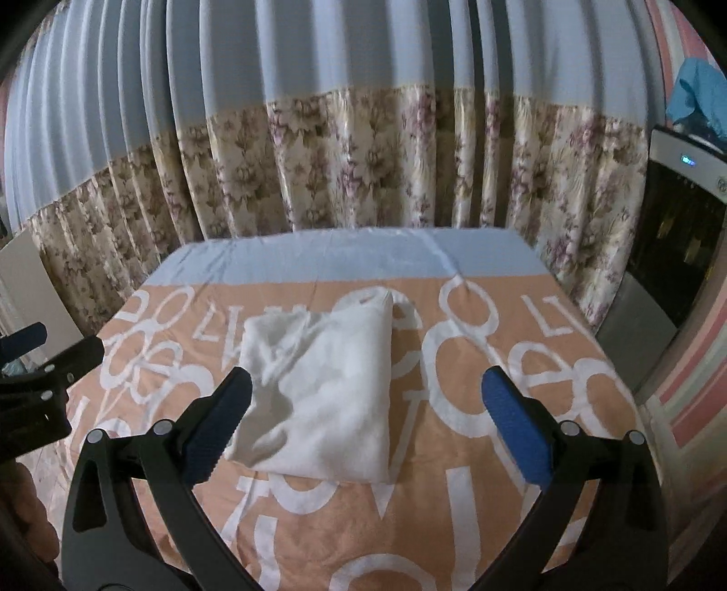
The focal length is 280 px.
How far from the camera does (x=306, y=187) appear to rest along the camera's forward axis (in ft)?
2.917

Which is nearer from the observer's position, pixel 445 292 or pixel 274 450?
pixel 274 450

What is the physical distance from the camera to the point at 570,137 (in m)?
0.575

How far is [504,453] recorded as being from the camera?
0.242 m

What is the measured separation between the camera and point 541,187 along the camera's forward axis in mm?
756

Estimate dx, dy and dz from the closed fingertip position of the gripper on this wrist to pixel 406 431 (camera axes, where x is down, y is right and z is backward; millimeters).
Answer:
(123, 48, -158)

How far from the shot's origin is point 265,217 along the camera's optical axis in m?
0.966

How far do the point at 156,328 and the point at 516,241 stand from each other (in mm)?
866

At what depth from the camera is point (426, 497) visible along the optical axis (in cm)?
21.9

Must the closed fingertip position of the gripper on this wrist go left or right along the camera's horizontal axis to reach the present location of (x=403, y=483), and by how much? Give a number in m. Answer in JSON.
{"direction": "right", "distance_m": 0.039}

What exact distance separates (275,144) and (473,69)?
645mm

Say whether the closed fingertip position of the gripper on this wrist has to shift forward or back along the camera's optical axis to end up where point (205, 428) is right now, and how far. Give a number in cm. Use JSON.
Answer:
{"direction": "back", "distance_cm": 5.9}

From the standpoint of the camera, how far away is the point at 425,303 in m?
0.475

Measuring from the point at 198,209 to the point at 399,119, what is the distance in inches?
30.18

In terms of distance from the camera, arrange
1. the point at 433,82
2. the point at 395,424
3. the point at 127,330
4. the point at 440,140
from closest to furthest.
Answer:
the point at 395,424
the point at 127,330
the point at 433,82
the point at 440,140

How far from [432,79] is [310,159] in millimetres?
467

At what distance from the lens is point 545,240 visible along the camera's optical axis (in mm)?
817

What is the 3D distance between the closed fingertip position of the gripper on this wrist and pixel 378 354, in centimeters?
20.0

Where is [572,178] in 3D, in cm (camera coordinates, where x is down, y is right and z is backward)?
(-33.6, 62.9, -62.1)

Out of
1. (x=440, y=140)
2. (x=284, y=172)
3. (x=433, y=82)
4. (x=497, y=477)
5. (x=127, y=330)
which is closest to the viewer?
(x=497, y=477)

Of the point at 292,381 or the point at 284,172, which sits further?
the point at 284,172

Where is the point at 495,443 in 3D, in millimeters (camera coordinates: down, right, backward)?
(171, 147, -256)

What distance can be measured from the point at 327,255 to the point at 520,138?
0.664 metres

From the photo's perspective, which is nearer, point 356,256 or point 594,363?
point 594,363

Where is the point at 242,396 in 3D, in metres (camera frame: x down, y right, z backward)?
(0.043, -0.050, -0.101)

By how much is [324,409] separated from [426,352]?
0.173 meters

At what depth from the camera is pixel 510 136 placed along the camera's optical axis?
0.685 m
